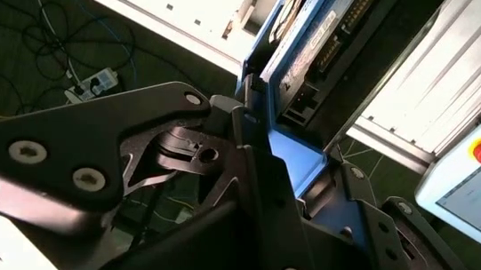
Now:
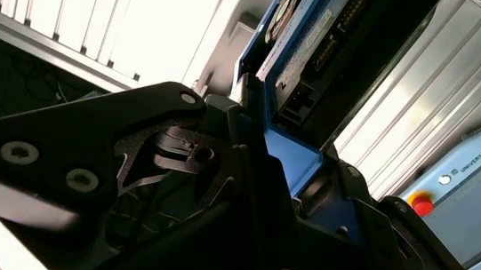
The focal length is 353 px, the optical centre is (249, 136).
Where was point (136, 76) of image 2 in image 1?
[169, 6]
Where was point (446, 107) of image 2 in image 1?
out of view
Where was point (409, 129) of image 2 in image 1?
[473, 65]
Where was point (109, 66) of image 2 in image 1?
out of view
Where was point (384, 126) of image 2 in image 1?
[445, 62]
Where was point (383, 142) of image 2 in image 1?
[442, 82]
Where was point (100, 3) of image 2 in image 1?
out of view
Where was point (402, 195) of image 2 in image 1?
[463, 142]
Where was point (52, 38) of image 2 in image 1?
out of view
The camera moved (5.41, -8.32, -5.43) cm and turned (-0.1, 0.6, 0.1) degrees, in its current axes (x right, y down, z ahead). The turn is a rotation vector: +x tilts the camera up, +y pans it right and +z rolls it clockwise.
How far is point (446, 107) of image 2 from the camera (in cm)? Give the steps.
Match in image 1: out of view, so can't triangulate
Depth ≈ 49.4 cm
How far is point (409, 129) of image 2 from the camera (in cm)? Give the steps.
Match in image 1: (473, 65)
Lens distortion: small
With the camera's turn undone = (473, 65) rotated by (0.1, -0.6, -0.1) degrees = (468, 64)
Disparity in y = 64 - 129 = -65 px
Pixels from centre = 64 - 136 = -72 px
Depth = (focal length * move down - pixels from centre * move ahead) / disparity = (353 * (-8.32) - (-72) * (-5.43)) / (-65) = (-2936.96 - 390.96) / (-65) = -3327.92 / (-65) = 51.2 cm
